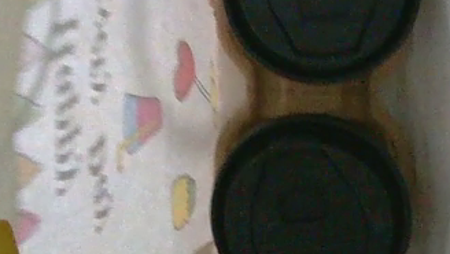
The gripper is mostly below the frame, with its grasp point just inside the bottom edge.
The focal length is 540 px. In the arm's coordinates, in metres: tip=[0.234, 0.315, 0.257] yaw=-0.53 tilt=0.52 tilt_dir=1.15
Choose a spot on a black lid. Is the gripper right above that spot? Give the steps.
Black lid: at (312, 203)
Where the gripper would land: (268, 147)
Offset right in the image ~ 0.017 m
Offset up in the image ~ -0.024 m
Image right, in the arm's axes = (cos(yaw), sin(yaw)) = (cos(-0.53), sin(-0.53)) = (0.863, -0.506)
Image up, in the arm's axes = (-sin(yaw), cos(yaw)) = (0.506, 0.863)
Move = offset right * image right + offset up * image up = 0.017 * (0.863, -0.506) + (-0.024) * (0.506, 0.863) = (0.003, -0.029) m
New position = tip + move = (0.234, 0.315) + (0.003, -0.029) = (0.237, 0.286) m
Length of the move = sqrt(0.003**2 + (-0.029)**2) = 0.029 m
Lined up (within 0.02 m)? 0.029 >= 0.02, so no
